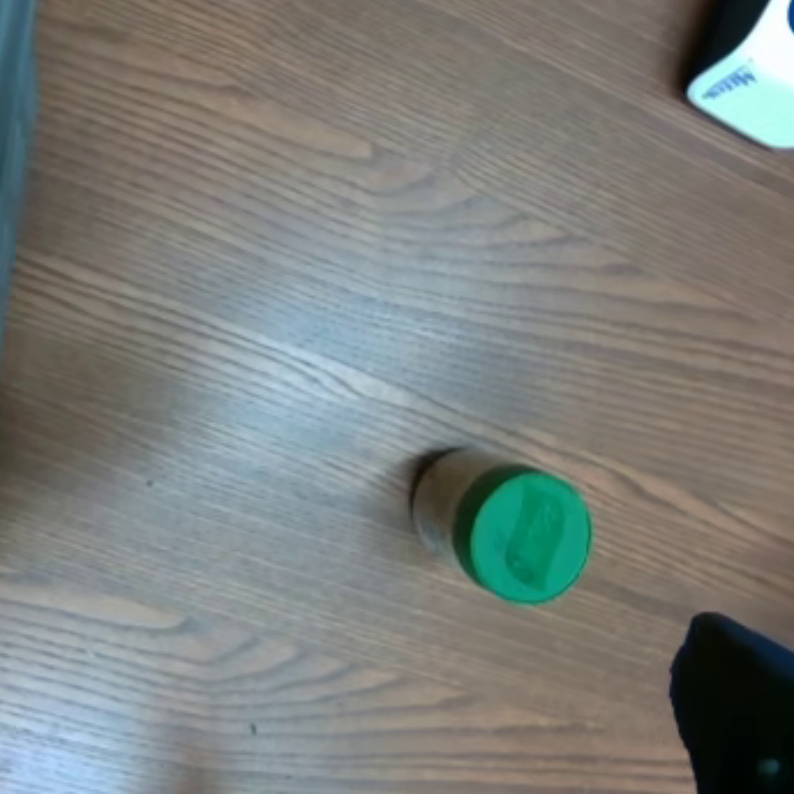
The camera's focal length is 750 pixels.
I want to know how far the green-lidded jar at (x=504, y=520) is from the camera. No need to be exact. Tell me briefly. The green-lidded jar at (x=504, y=520) sits 0.36m from the camera.
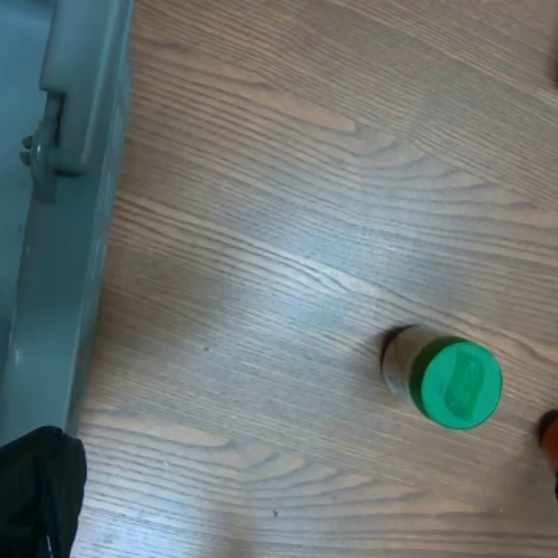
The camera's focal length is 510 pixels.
I want to know how far the green-lidded jar at (x=440, y=369) is from the camera. No need to be exact. Tell me briefly. The green-lidded jar at (x=440, y=369) sits 0.36m from the camera.
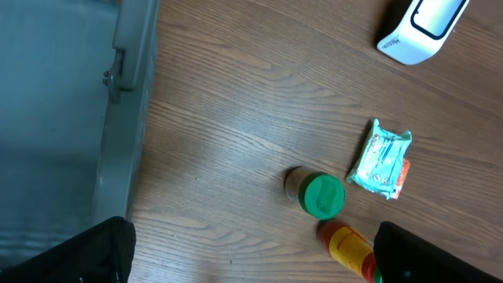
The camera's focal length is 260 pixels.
I want to know how far the teal packet at (x=374, y=173) is from the camera. No need to be exact. Tell me briefly. The teal packet at (x=374, y=173) sits 0.44m from the camera.
